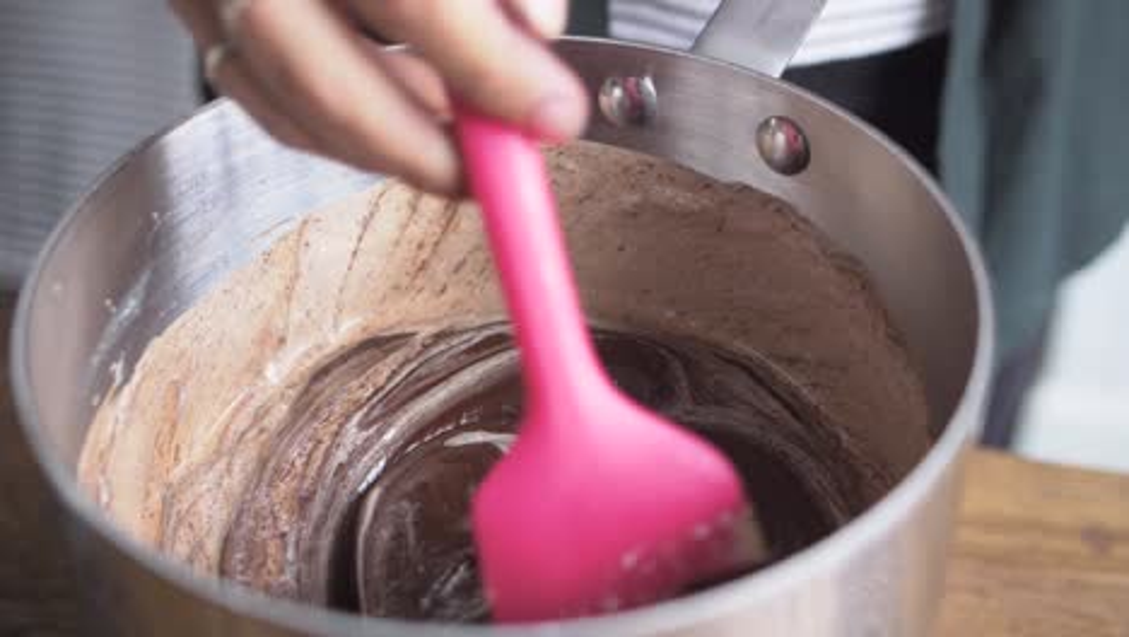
Query: To grasp the pink silicone spatula @ (x=582, y=435), what opening width is needed?
1. 4.6 cm
2. 3.1 cm
Result: 1.
Query: The pink silicone spatula @ (x=582, y=435) is how far from the camera?
1. 82.3 cm
2. 24.3 cm
3. 44.7 cm
4. 151.7 cm
Result: 3.
